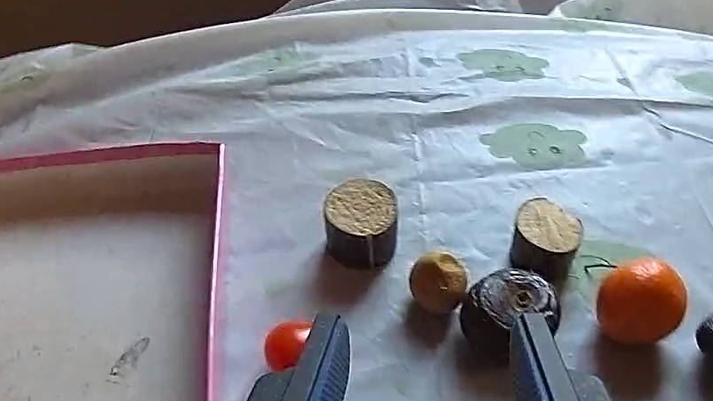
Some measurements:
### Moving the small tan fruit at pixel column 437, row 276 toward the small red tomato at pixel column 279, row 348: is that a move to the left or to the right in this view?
left

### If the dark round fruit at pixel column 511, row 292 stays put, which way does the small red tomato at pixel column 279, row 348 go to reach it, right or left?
right

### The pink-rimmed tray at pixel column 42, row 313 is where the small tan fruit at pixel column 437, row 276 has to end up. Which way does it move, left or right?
left

